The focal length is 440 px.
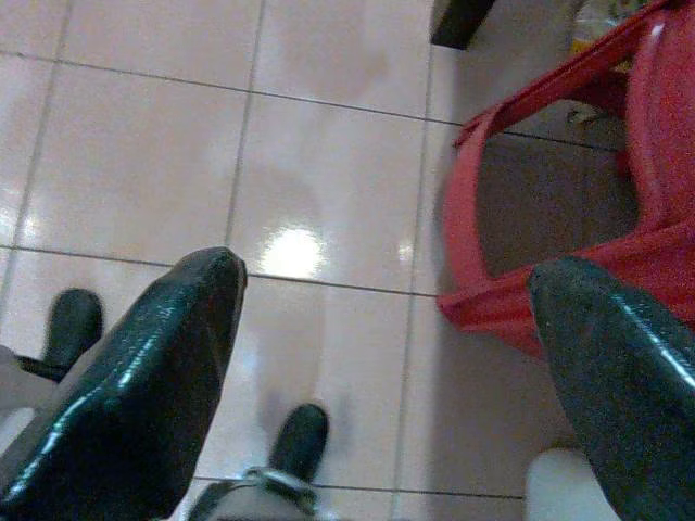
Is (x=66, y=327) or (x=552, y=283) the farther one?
(x=66, y=327)

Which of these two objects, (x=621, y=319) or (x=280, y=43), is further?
(x=280, y=43)

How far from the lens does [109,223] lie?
64.2 centimetres

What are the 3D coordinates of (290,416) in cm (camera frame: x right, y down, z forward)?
(-8.2, 23.2, 63.6)

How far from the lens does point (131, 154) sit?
66.3 cm

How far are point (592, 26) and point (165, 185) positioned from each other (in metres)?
0.787

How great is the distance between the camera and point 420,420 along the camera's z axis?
2.184ft

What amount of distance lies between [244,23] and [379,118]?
0.885ft

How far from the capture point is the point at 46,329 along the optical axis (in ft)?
2.022

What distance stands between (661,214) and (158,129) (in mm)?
649

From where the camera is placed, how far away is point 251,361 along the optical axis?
641mm

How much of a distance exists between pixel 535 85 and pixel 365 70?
0.281 metres

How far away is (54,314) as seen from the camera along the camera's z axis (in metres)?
0.615

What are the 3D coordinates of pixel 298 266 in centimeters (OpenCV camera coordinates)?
(-7.5, 1.7, 67.4)

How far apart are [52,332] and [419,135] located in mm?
622

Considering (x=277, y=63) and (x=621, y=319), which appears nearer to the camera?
(x=621, y=319)

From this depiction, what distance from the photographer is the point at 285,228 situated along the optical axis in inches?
26.64

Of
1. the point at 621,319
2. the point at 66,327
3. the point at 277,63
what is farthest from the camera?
the point at 277,63

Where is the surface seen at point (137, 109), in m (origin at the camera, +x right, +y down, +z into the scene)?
(-0.322, -0.224, 0.675)

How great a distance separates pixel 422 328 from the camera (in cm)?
69.0

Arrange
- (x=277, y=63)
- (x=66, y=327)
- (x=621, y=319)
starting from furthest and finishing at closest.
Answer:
(x=277, y=63) > (x=66, y=327) > (x=621, y=319)

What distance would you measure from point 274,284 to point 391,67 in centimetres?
41.1

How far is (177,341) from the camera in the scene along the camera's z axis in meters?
0.065
